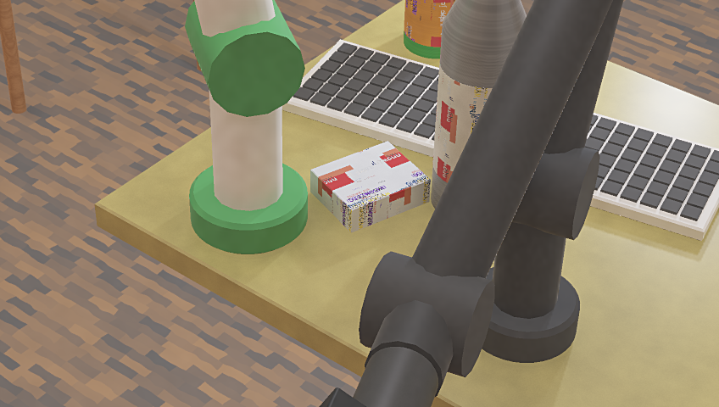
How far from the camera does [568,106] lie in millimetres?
1093

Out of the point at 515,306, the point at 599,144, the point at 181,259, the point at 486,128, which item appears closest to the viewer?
the point at 486,128

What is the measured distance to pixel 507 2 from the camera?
120.1 cm

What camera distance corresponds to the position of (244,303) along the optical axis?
4.149ft

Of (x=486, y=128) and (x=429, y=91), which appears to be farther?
(x=429, y=91)

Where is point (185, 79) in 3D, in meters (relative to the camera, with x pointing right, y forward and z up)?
(-0.350, 2.920, 0.249)

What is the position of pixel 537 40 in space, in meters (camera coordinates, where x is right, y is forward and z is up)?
(0.130, 1.062, 0.119)

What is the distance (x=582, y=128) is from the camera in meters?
1.10

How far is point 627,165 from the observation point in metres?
1.37

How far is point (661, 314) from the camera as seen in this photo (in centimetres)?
123.6

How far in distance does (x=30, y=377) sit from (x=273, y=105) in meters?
1.20

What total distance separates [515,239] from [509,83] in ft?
0.45

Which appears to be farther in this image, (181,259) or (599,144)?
(599,144)

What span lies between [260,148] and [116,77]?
1.74 meters

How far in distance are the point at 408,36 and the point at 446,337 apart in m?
0.62

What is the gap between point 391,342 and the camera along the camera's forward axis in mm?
967

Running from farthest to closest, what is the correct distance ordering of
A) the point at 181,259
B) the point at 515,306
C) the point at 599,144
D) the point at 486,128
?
the point at 599,144
the point at 181,259
the point at 515,306
the point at 486,128

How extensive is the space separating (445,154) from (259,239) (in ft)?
0.59

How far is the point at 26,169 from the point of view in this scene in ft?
8.78

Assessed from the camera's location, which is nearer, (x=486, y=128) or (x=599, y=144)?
(x=486, y=128)

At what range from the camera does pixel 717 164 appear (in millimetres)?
1377

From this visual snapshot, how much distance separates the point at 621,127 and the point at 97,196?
1.41 meters

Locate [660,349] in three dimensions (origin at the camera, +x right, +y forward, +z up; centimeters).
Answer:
(24.8, 120.2, -12.1)
